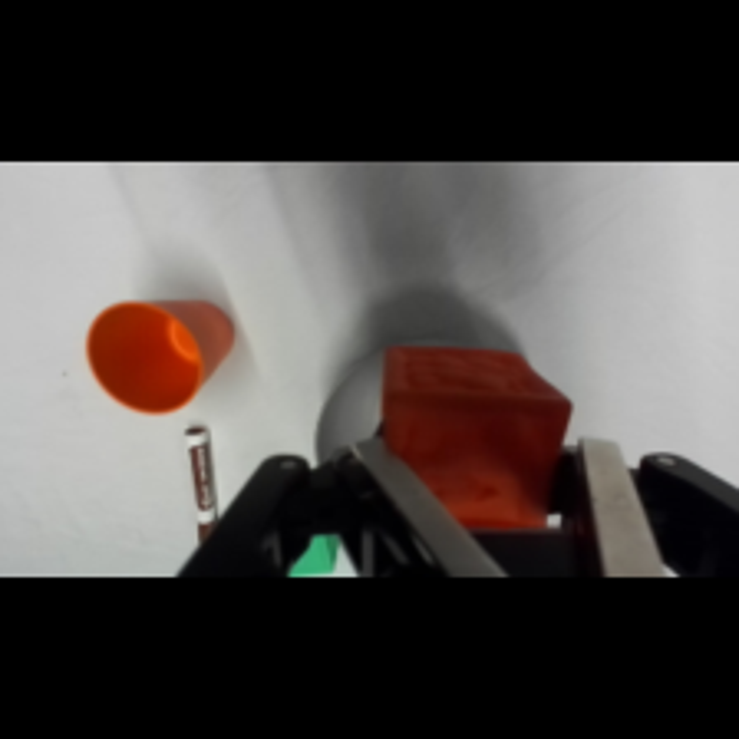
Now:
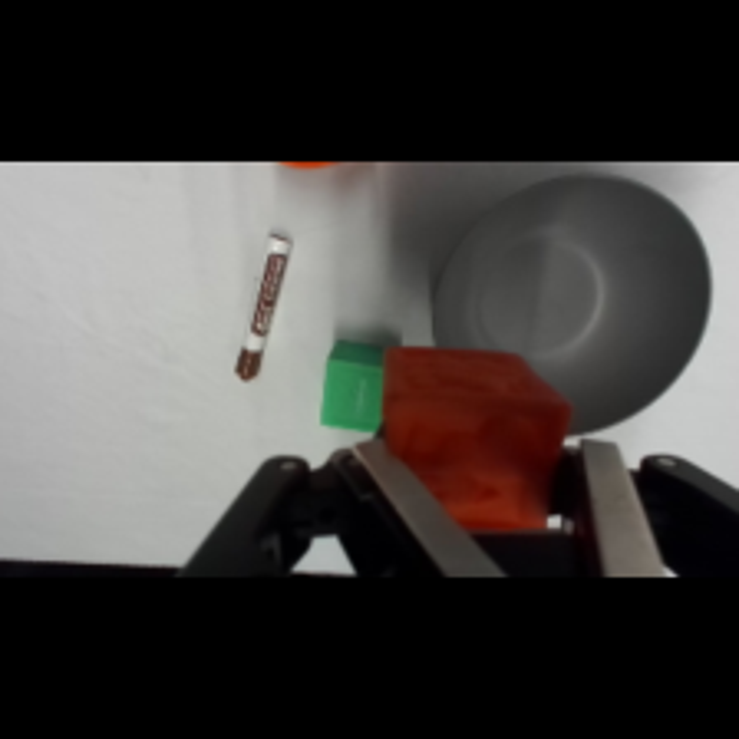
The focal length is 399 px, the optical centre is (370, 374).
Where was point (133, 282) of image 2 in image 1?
[98, 492]
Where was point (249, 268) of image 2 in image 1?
[182, 458]
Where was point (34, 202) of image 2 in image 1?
[7, 456]
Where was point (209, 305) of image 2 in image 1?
[161, 493]
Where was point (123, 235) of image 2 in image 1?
[79, 461]
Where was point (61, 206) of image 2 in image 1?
[26, 453]
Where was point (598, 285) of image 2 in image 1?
hidden
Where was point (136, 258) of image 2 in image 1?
[94, 475]
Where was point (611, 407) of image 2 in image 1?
hidden
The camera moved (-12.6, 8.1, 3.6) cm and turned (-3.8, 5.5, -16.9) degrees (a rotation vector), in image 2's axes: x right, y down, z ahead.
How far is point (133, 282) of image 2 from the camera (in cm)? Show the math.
In image 1: (98, 492)
Lens distortion: small
Corrected for the turn = (98, 492) rotated by (3.8, -5.5, 16.9) degrees = (21, 377)
Parallax in x = 21 - 133 = -112 px
Pixels from centre = 21 - 370 = -349 px
Depth = (focal length * move right - pixels from centre * move ahead) / parallax = (399 * (-12.6) - (-349) * 3.6) / (-112) = (-5027.4 - (-1256.4)) / (-112) = -3771 / (-112) = 33.7 cm
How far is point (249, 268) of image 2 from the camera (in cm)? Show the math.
In image 1: (182, 458)
Lens distortion: small
Corrected for the turn = (182, 458) rotated by (3.8, -5.5, 16.9) degrees = (121, 368)
Parallax in x = 121 - 249 = -128 px
Pixels from centre = 121 - 370 = -249 px
Depth = (focal length * move right - pixels from centre * move ahead) / parallax = (399 * (-12.6) - (-249) * 3.6) / (-128) = (-5027.4 - (-896.4)) / (-128) = -4131 / (-128) = 32.3 cm
